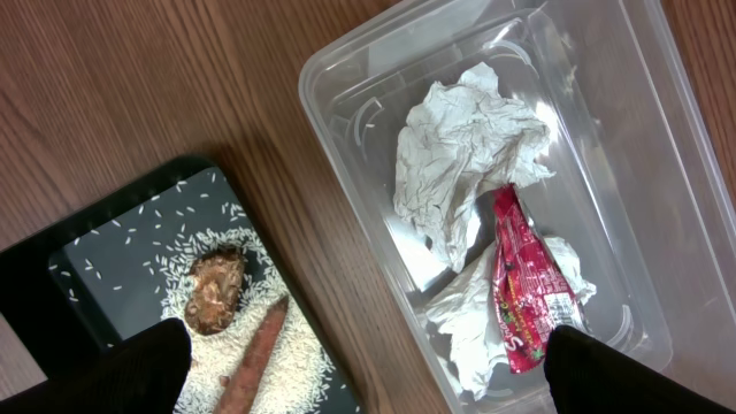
Q: Going 2.9 inches along the direction the fingers point: short of the brown stick still?
A: Yes
Q: Check whether the red wrapper lies right of the TCP.
A: Yes
Q: Sideways and up-down adjustment to point the claw at the brown stick in inches? Number only. Positive means left and down.
A: [+4.0, +7.3]
Q: Ignoring left-right and up-down, how far ahead of the fingers along the gripper's axis is the red wrapper in inches? Number only.
A: 5.8
